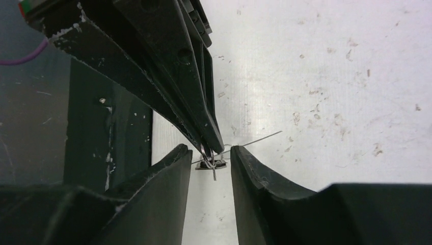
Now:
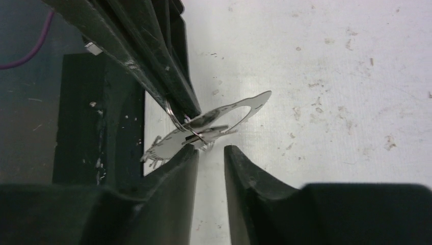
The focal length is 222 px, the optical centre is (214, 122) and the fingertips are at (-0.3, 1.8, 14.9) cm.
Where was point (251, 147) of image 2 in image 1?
[252, 148]
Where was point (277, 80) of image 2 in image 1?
[280, 86]
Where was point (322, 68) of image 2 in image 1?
[322, 76]
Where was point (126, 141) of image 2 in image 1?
[135, 138]
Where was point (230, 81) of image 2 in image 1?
[236, 84]
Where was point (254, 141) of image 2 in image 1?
[256, 142]
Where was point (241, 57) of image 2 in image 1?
[247, 62]
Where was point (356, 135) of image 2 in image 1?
[348, 141]
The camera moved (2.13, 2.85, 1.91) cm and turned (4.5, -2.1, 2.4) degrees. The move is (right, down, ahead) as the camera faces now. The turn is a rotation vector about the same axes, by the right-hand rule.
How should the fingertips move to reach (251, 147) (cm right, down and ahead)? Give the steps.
Same point in image 1: (252, 148)
Lens distortion: small
Corrected for the turn = (252, 148) rotated by (-4.5, 2.1, -2.4) degrees = (262, 164)
Parallax in y = 164 − 147 = 17 px
Pixels from centre = 164 − 122 = 42 px
Depth = (focal length × move down − pixels from centre × move ahead) ÷ parallax = (222 × 2.85 − 42 × 1.91) ÷ 17 = (632.7 − 80.22) ÷ 17 = 552.48 ÷ 17 = 32.5 cm
Right of the camera = (x − centre x) × depth ÷ focal length = (251 − 214) × 32.5 ÷ 222 = 5.4 cm
Down from the camera = (y − centre y) × depth ÷ focal length = (147 − 122) × 32.5 ÷ 222 = 3.7 cm
From the fingertips = (right, down, depth) − fingertips = (5.4, 3.7, 32.5) − (-0.3, 1.8, 14.9) = (5.7, 1.9, 17.6) cm
Between the fingers? no
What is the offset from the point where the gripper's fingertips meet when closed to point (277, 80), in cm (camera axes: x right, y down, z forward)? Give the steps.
Same point in image 1: (280, 86)
Lens distortion: small
Corrected for the turn = (280, 86) rotated by (-4.5, 2.1, -2.4) degrees = (287, 100)
Parallax in y = 100 − 80 = 20 px
Pixels from centre = 100 − 122 = -22 px
Depth = (focal length × move down − pixels from centre × move ahead) ÷ parallax = (222 × 2.85 − (-22) × 1.91) ÷ 20 = (632.7 − (-42.02)) ÷ 20 = 674.72 ÷ 20 = 33.7 cm
Right of the camera = (x − centre x) × depth ÷ focal length = (277 − 214) × 33.7 ÷ 222 = 9.6 cm
Down from the camera = (y − centre y) × depth ÷ focal length = (80 − 122) × 33.7 ÷ 222 = -6.4 cm
From the fingertips = (right, down, depth) − fingertips = (9.6, -6.4, 33.7) − (-0.3, 1.8, 14.9) = (9.9, -8.2, 18.8) cm
Between the fingers? no
